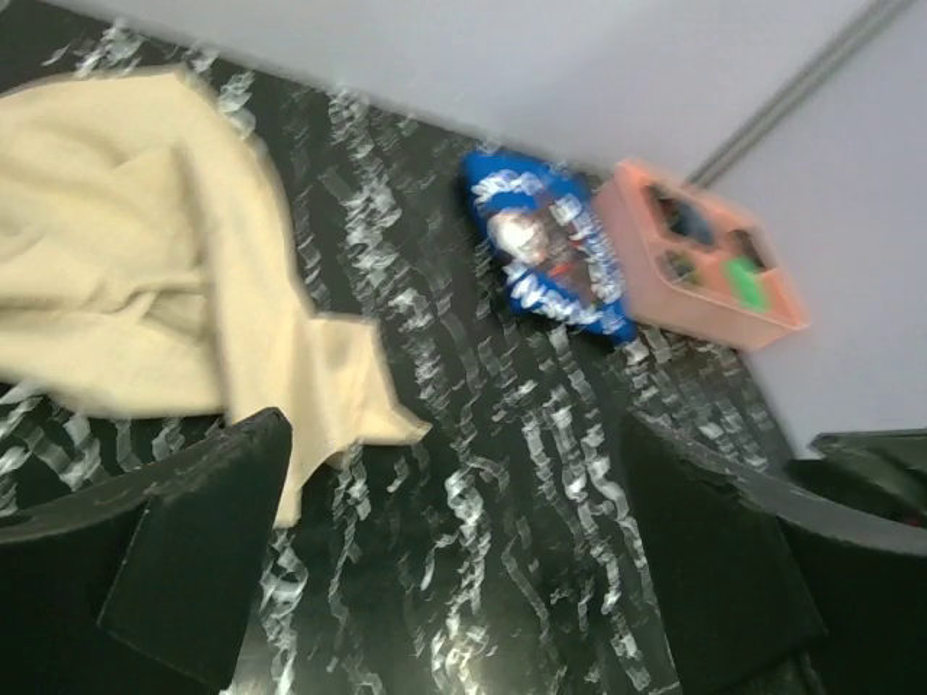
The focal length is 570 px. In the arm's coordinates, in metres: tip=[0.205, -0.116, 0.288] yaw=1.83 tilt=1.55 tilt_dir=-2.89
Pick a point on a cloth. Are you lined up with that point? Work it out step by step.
Cloth: pixel (152, 296)
Going straight down, the gripper lands at: (235, 638)
Error right in the picture ≈ -0.118 m
Error up in the picture ≈ 0.207 m
Picture right, in the arm's axes = (cos(yaw), sin(yaw)) = (cos(1.83), sin(1.83)) = (-0.256, 0.967)
Picture up, in the arm's axes = (-sin(yaw), cos(yaw)) = (-0.967, -0.256)
Move = error right × picture right + error up × picture up = -0.118 × (-0.256, 0.967) + 0.207 × (-0.967, -0.256) = (-0.170, -0.167) m
New position = tip + move = (0.205, -0.116) + (-0.170, -0.167) = (0.035, -0.283) m
Length of the move = √((-0.170)² + (-0.167)²) = 0.238 m
Lined up (within 0.02 m)? 0.238 ≥ 0.02, so no
